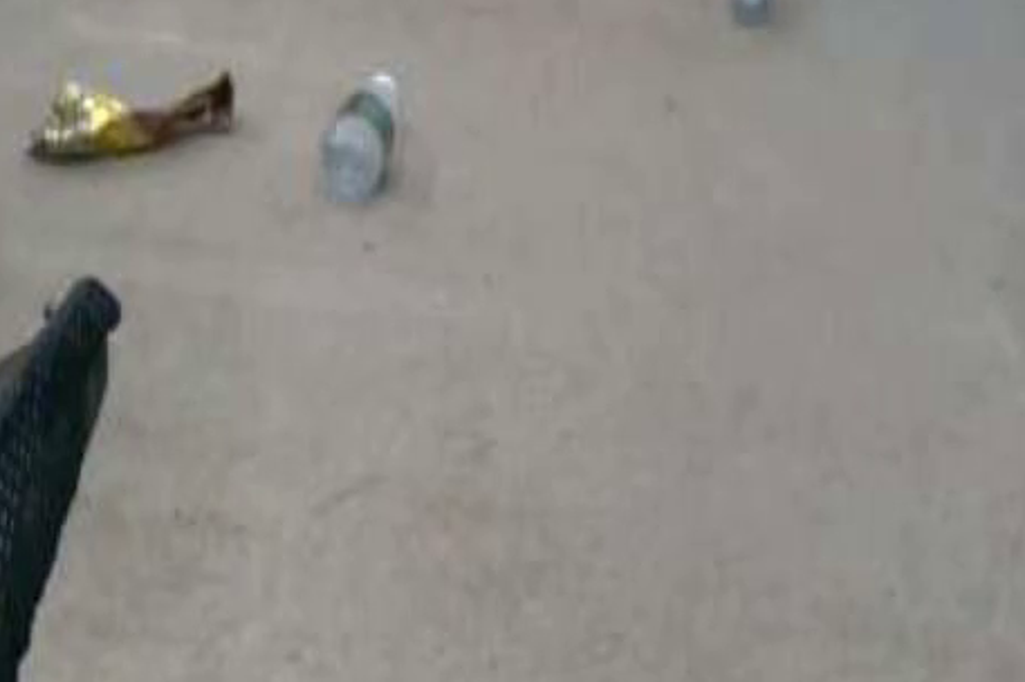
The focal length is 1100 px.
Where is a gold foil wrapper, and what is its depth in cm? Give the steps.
Pixel: (90, 124)
Edges: (42, 123), (232, 112)
Span in pixels = sqrt((232 - 42)^2 + (123 - 112)^2) = 190 px
True span: about 17.5 cm
Distance = focal length * true span / span in pixels = 1100 * 17.5 / 190 = 101.3 cm
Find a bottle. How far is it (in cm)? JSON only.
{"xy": [366, 124], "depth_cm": 98.0}
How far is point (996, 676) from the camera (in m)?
0.626
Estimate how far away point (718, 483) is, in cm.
73.1
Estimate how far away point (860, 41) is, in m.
1.435
